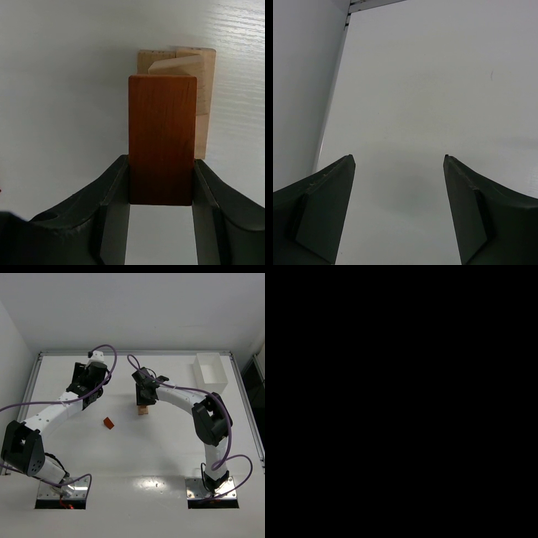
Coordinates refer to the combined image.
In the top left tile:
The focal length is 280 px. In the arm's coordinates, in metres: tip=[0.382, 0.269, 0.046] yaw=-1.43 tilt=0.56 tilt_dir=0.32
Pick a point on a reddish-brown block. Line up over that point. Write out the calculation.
Reddish-brown block: pixel (161, 138)
Where the gripper would land: (159, 163)
Offset right in the image ≈ 0.003 m
Offset up in the image ≈ 0.022 m
Image right, in the arm's axes = (cos(yaw), sin(yaw)) = (cos(-1.43), sin(-1.43)) = (0.140, -0.990)
Image up, in the arm's axes = (-sin(yaw), cos(yaw)) = (0.990, 0.140)
Move = offset right × image right + offset up × image up = 0.003 × (0.140, -0.990) + 0.022 × (0.990, 0.140) = (0.022, 0.000) m
Goal = tip + move = (0.382, 0.269) + (0.022, 0.000) = (0.404, 0.269) m
Length of the move = √(0.022² + 0.000²) = 0.022 m
Lined up before moving (within 0.02 m)? 0.022 ≥ 0.02, so no
